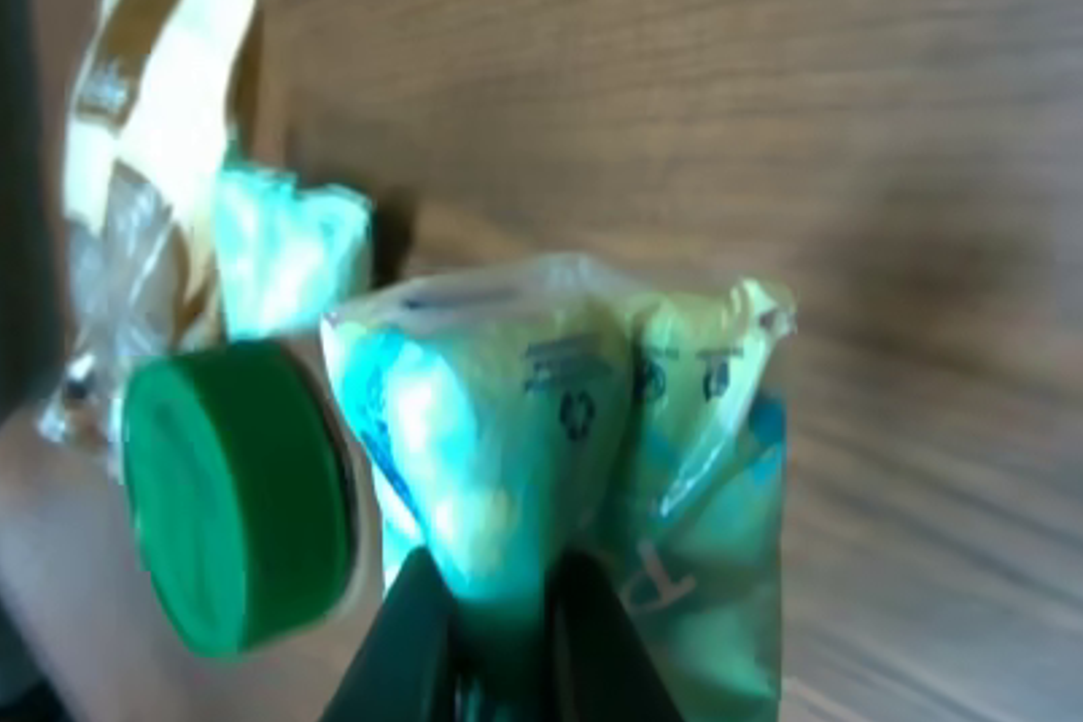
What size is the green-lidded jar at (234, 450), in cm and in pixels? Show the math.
True span ~ 5.8 cm
Endpoints: (214, 347), (272, 638)
Apparent span = sqrt((272 - 214)**2 + (638 - 347)**2) = 297 px
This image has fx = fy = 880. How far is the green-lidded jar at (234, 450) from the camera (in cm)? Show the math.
Depth = focal length * true span / apparent span = 880 * 5.8 / 297 = 17.2 cm
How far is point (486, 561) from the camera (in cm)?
7.9
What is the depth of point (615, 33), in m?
0.19
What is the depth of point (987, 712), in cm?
14.5
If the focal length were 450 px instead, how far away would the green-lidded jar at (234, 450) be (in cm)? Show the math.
Depth = focal length * true span / apparent span = 450 * 5.8 / 297 = 8.8 cm
